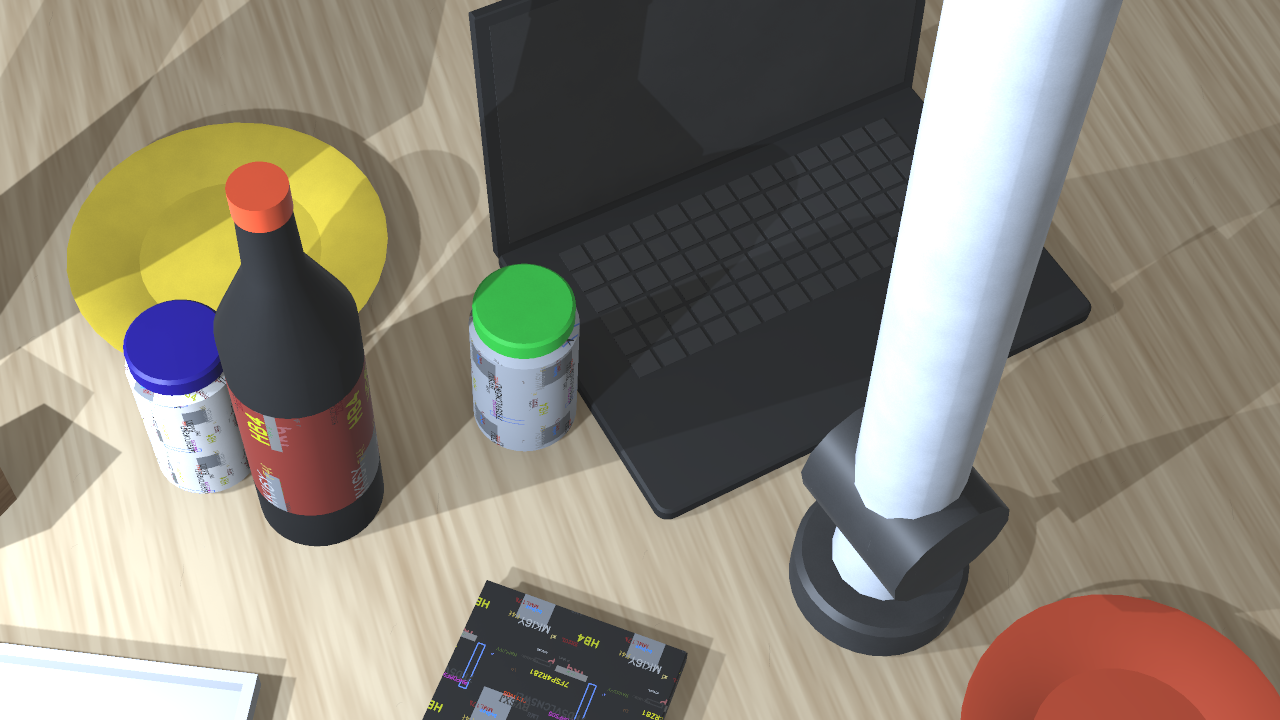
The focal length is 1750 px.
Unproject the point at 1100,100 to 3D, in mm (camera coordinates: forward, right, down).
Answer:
(1290, 340, -191)

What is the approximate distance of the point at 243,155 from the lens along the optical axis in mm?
1208

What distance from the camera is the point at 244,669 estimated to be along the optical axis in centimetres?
101.5

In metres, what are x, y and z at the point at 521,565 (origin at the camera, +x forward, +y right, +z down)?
(1.060, -0.072, 0.125)

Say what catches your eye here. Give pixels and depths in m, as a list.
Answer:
- laptop [713, 214]: 1.198 m

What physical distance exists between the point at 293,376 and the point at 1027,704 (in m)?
0.464

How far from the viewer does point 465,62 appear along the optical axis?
4.197ft

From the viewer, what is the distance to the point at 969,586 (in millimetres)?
1068

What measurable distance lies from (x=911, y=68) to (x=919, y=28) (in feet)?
0.120

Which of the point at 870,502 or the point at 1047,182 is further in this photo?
the point at 870,502

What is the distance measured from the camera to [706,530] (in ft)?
3.543

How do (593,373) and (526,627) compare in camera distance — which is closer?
(526,627)

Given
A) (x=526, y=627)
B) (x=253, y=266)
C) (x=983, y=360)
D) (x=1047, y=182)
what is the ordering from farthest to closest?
(x=526, y=627)
(x=253, y=266)
(x=983, y=360)
(x=1047, y=182)

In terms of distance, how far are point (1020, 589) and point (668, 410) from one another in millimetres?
244

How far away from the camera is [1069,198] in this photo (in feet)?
4.062

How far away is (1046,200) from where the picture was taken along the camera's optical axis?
27.38 inches

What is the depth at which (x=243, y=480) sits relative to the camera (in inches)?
42.62

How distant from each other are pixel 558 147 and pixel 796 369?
0.689ft
